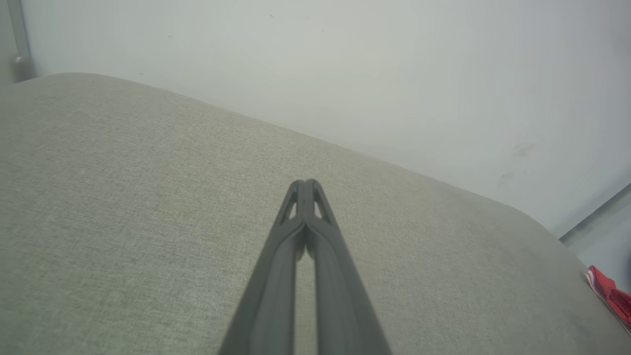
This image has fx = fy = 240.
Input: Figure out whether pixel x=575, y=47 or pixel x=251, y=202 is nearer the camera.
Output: pixel x=251, y=202
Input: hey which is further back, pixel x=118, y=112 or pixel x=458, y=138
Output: pixel x=458, y=138
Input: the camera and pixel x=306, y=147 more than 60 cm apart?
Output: no
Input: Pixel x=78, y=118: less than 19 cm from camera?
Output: no
